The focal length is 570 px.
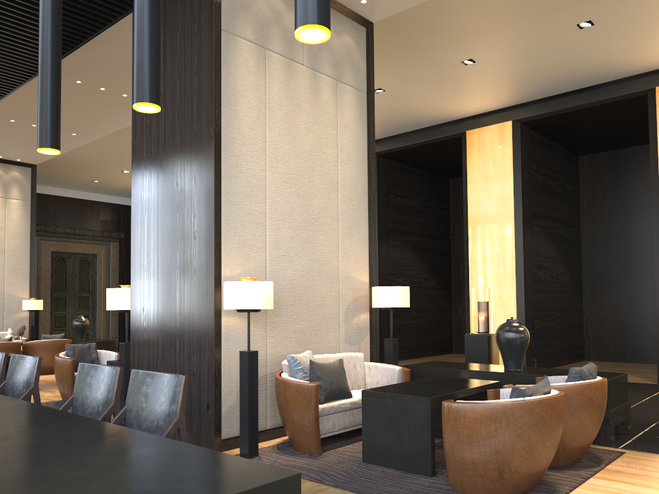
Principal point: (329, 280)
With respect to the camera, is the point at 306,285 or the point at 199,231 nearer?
the point at 199,231

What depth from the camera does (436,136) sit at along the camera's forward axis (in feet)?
34.1

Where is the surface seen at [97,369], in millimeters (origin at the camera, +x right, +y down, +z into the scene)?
(-1280, 490, 3144)

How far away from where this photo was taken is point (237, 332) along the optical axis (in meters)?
4.63

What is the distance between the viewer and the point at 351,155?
5815 millimetres

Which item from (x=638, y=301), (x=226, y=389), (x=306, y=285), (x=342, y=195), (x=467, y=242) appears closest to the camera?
(x=226, y=389)

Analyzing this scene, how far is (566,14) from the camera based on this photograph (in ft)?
21.1

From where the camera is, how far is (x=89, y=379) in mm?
3148

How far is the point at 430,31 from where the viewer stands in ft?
22.3

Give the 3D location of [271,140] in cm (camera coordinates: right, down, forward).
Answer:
(-51, -123, 499)

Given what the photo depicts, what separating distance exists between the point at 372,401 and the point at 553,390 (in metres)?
1.22

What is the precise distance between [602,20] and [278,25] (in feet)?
12.9

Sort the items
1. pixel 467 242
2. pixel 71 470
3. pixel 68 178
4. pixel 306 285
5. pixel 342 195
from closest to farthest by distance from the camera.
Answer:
pixel 71 470, pixel 306 285, pixel 342 195, pixel 467 242, pixel 68 178

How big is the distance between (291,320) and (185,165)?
1.61 metres

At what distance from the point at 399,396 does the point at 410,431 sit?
0.24 metres

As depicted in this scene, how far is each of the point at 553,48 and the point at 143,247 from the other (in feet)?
18.6

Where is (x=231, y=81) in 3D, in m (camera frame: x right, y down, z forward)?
(-0.81, -1.64, 4.68)

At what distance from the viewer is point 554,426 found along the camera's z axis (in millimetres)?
3267

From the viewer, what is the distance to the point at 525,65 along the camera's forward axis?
25.6ft

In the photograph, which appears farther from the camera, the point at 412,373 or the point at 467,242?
the point at 467,242

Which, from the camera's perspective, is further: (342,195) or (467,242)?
(467,242)

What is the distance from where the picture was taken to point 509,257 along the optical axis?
370 inches

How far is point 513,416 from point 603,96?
706 centimetres
